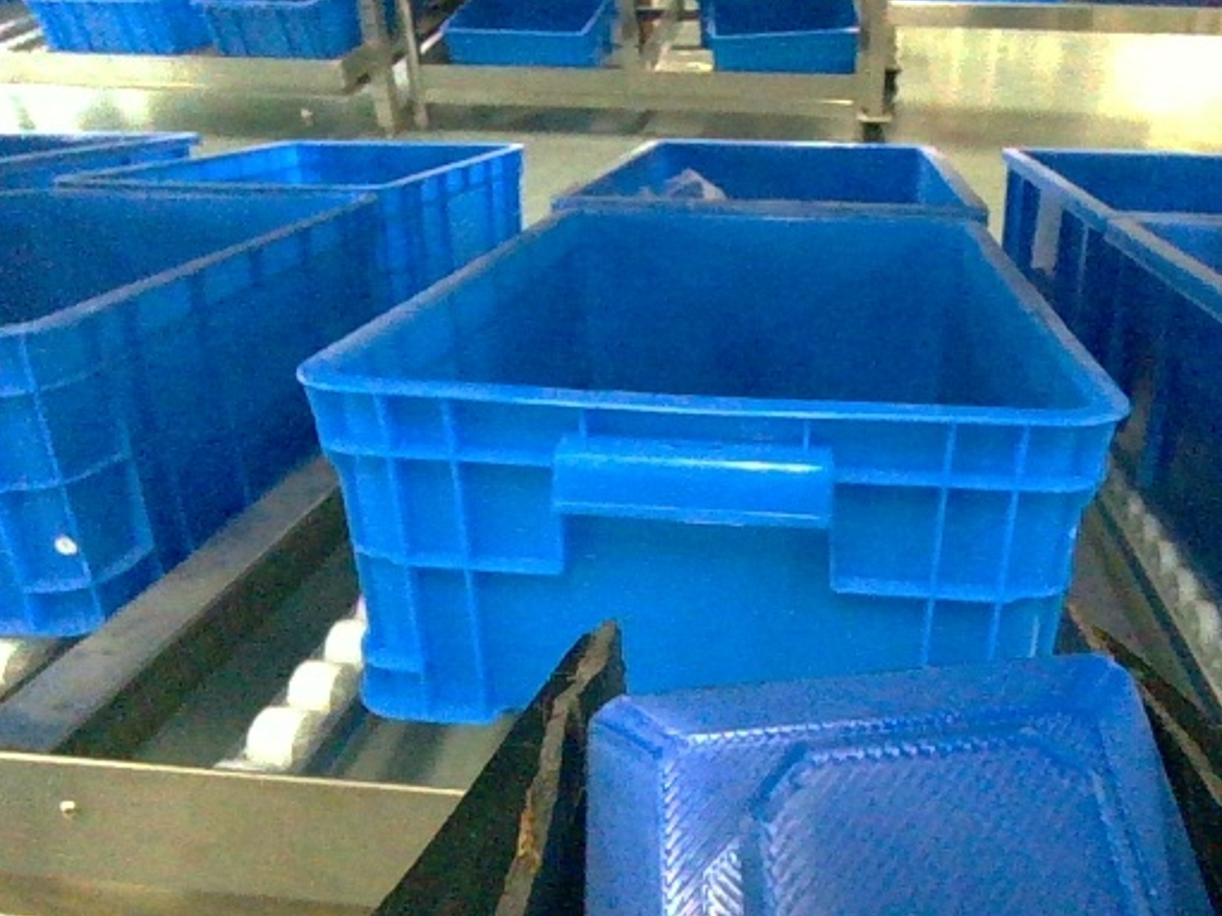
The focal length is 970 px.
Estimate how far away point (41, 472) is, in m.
0.446
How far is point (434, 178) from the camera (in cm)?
92.3
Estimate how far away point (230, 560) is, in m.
0.511
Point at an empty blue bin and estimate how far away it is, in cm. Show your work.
Location: (711, 431)
Edges: (341, 481), (1115, 389)
Size in pixels = sqrt((1115 - 341)^2 + (481 - 389)^2) = 779 px
True size ≈ 30.1 cm
Depth = focal length * true size / size in pixels = 970 * 30.1 / 779 = 37.5 cm
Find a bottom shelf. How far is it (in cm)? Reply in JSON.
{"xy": [185, 823], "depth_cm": 38.5}
